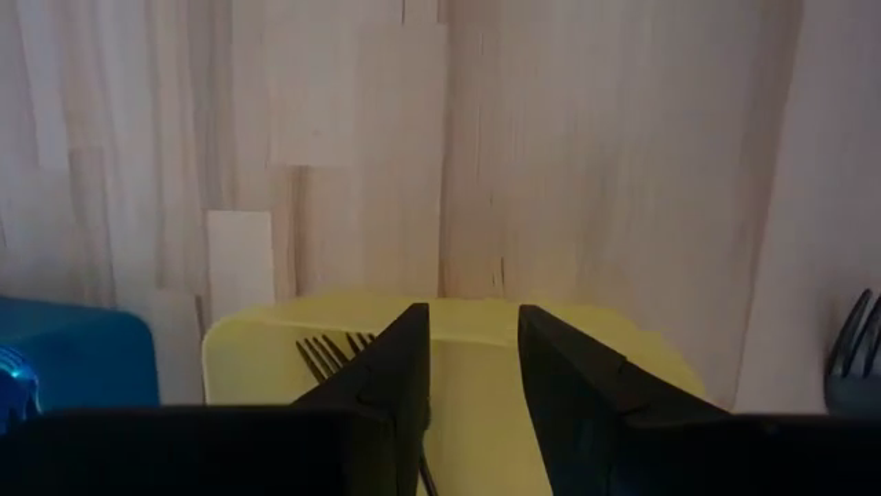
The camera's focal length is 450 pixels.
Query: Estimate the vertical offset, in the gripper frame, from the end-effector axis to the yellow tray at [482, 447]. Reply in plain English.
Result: It's 12.0 cm down.
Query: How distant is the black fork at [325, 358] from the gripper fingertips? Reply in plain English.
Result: Estimated at 14.6 cm.
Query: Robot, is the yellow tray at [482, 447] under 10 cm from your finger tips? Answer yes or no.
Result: No.
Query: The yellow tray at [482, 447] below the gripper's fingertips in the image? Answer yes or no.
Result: Yes.
